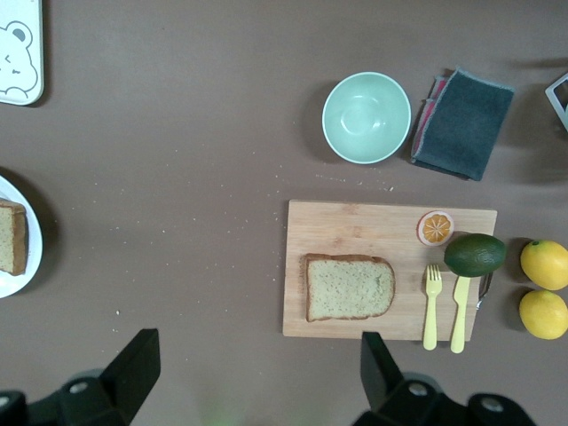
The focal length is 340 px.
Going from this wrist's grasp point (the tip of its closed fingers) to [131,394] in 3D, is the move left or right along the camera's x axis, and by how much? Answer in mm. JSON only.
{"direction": "left", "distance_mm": 45}

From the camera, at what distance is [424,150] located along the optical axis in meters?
0.500

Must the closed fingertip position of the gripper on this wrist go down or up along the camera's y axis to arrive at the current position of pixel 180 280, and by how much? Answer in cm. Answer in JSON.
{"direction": "down", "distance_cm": 5.0}

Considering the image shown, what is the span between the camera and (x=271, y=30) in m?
0.481

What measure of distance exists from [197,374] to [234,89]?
0.501 meters

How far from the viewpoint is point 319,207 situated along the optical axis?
53.2cm

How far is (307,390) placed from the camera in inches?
24.99

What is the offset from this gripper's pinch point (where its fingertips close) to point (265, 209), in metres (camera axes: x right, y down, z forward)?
(-0.021, -0.068, 0.382)

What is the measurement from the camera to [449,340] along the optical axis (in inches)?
23.38

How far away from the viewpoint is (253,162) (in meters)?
0.527

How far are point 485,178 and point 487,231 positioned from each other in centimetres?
8.3

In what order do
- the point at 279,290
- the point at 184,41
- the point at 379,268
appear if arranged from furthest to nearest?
1. the point at 279,290
2. the point at 379,268
3. the point at 184,41

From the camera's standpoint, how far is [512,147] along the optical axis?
523mm

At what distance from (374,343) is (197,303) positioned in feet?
1.647

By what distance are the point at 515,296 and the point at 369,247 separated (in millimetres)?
279

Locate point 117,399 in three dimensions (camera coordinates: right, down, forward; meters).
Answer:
(-0.056, 0.062, 0.113)

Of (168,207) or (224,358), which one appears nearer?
(168,207)

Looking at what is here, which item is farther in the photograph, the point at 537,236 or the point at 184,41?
the point at 537,236

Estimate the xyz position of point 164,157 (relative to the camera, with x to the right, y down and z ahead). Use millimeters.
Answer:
(-186, -87, 524)

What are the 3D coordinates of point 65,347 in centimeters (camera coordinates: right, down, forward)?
(-39.6, 23.9, 61.0)

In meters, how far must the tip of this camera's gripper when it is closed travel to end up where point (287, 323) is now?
0.438

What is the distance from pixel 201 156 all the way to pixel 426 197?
1.169 feet

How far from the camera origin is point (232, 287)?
1.906 ft

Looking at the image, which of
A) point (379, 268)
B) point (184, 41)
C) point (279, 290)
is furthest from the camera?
point (279, 290)

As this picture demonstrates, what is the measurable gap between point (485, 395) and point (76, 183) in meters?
0.590

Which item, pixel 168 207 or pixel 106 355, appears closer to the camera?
pixel 168 207

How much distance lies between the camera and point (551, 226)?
554 millimetres
